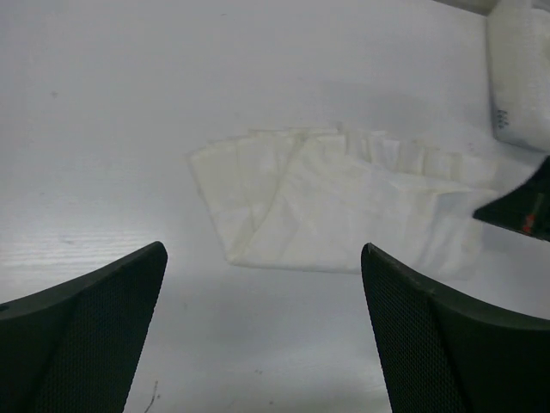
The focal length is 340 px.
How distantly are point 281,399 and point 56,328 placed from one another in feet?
1.312

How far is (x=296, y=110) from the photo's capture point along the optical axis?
0.488 meters

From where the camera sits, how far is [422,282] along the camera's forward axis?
9.9cm

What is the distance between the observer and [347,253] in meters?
0.467

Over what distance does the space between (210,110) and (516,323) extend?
0.429m

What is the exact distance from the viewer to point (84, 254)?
365 mm

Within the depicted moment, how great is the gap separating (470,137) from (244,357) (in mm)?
536

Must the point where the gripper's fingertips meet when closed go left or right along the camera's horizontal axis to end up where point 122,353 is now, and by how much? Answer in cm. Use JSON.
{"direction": "left", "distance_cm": 4.3}

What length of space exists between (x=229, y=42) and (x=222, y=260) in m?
0.301

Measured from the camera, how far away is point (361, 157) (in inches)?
19.68

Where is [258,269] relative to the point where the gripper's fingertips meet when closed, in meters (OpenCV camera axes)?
(-0.015, 0.059, 0.280)

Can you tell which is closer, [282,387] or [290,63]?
[282,387]

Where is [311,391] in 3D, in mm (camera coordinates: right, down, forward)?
(46, 232, 427)

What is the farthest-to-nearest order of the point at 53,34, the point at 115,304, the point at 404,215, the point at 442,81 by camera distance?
the point at 442,81, the point at 404,215, the point at 53,34, the point at 115,304

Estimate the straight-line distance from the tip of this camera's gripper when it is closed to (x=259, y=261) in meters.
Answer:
0.283

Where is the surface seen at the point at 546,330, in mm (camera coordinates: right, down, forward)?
(39, 17, 48)

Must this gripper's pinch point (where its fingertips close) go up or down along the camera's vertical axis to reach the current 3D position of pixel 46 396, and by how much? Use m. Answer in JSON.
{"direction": "down", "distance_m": 0.024}

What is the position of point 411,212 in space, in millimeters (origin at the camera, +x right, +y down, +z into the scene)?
(199, 5, 491)

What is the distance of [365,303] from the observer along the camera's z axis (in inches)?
18.70

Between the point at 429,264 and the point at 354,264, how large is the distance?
137 mm

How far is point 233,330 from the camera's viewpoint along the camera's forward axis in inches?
15.98

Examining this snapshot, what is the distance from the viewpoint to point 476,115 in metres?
0.621

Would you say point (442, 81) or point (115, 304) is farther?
point (442, 81)

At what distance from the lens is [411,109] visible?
1.860 ft

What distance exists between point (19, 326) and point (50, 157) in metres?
0.373

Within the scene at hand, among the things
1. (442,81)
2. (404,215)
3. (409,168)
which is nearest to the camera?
(404,215)

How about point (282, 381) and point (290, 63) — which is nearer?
point (282, 381)
